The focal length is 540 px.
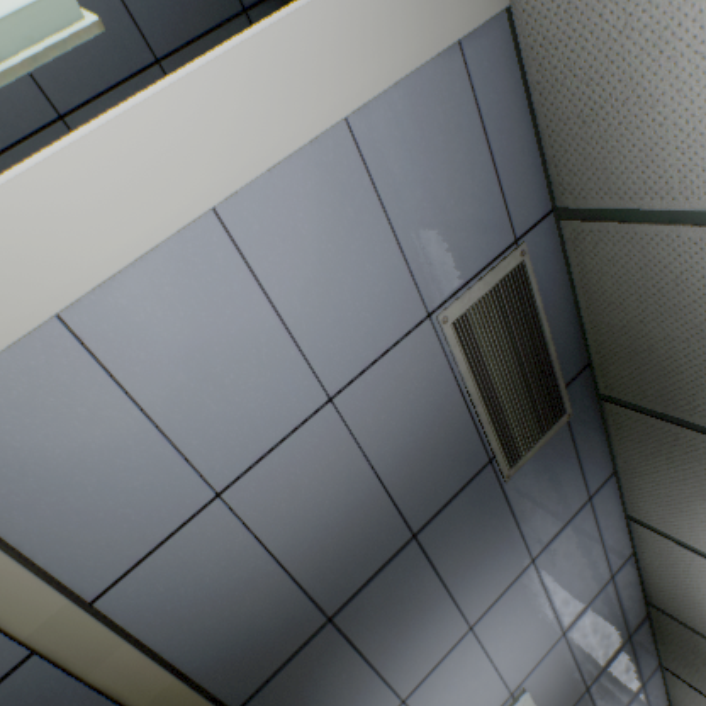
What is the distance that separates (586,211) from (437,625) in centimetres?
193

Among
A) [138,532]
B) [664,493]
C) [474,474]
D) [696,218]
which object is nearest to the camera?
[138,532]

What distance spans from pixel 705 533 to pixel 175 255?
9.36 feet

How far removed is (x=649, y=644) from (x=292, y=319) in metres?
4.09

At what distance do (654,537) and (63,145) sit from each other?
134 inches

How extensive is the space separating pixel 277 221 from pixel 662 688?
5.17m

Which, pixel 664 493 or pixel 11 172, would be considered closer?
pixel 11 172

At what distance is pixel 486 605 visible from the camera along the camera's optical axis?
2684mm

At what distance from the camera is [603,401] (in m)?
2.71

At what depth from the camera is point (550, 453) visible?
2656 mm

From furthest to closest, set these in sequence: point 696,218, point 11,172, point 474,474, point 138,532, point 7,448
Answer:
1. point 474,474
2. point 696,218
3. point 138,532
4. point 7,448
5. point 11,172

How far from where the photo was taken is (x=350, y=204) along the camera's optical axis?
1733mm

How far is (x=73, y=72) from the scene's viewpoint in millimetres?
2325

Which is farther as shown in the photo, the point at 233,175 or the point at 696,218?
the point at 696,218

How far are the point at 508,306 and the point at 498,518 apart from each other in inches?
40.9

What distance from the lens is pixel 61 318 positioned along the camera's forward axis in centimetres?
136

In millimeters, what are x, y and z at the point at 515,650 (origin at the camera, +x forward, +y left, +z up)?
(2956, -920, -1698)

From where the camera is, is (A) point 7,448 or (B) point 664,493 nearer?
(A) point 7,448

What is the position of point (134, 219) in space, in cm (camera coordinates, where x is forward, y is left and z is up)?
(137, 54, 32)

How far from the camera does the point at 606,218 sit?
206 cm

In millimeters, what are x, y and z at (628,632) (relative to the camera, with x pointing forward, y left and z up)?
(3740, -1969, -2003)

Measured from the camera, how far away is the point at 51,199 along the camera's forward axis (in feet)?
4.16

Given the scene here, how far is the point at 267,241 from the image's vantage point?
63.4 inches
